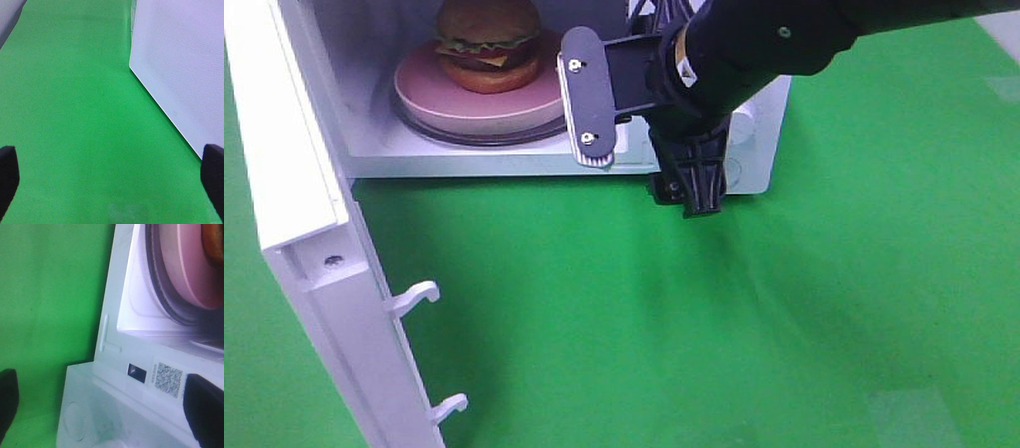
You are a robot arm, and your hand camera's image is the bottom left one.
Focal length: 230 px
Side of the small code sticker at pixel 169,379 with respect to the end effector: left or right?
right
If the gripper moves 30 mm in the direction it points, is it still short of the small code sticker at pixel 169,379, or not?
yep
